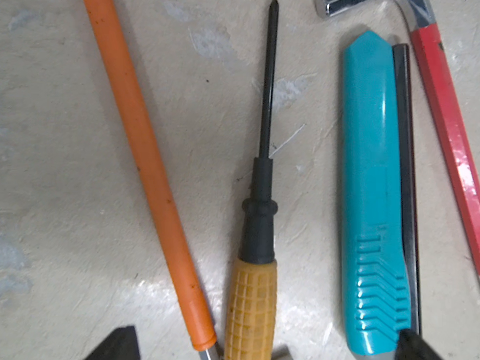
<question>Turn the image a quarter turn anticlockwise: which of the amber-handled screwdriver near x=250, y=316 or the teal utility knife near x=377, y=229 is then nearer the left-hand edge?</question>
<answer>the teal utility knife</answer>
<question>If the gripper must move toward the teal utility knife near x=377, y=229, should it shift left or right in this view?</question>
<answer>right</answer>
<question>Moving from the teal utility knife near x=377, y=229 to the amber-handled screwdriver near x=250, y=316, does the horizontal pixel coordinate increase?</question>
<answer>no</answer>
